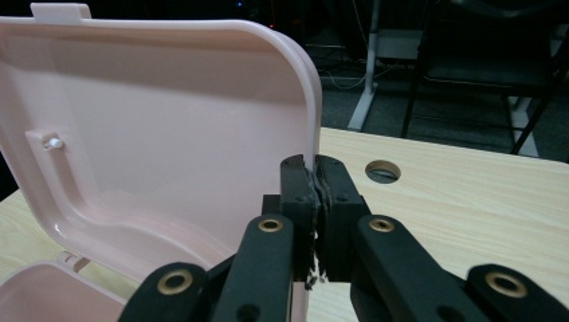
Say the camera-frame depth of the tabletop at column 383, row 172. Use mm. Close to 434 mm.
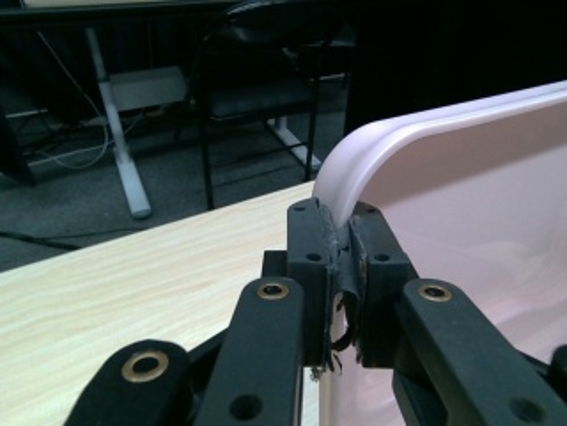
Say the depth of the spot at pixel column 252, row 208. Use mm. Close to 521 mm.
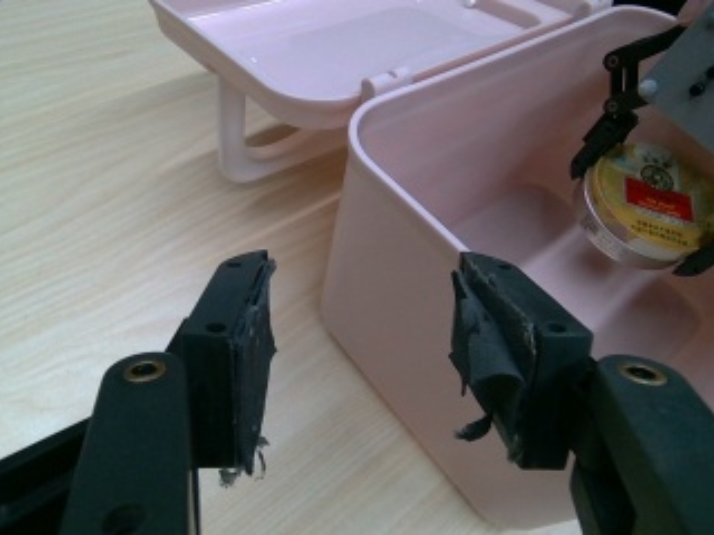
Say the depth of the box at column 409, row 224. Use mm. Close to 158 mm.
